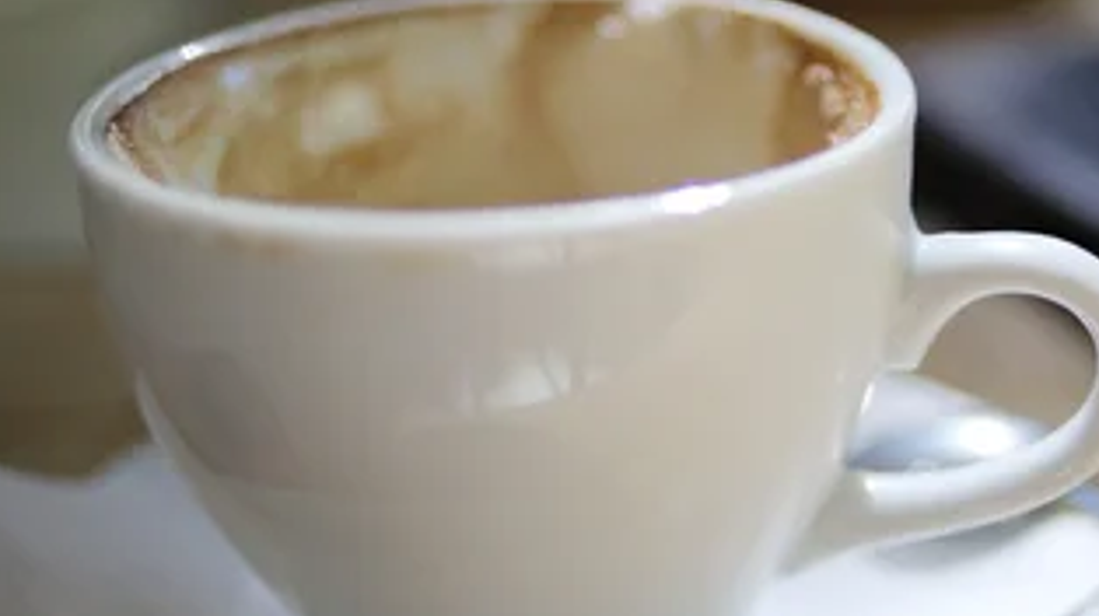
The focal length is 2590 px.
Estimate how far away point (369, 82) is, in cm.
35.2
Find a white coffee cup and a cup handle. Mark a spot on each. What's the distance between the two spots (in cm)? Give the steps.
White coffee cup: pixel (565, 400), depth ≈ 28.4 cm
Cup handle: pixel (1023, 467), depth ≈ 32.3 cm
Offset in the image plane ≈ 5.4 cm
Depth offset = 32.3 − 28.4 = 3.9 cm
Straight-line distance = √(offset in the image plane² + depth offset²) = √(5.4² + 3.9²) = 6.7 cm
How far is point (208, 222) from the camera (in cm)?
28.0
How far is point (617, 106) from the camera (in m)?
0.356
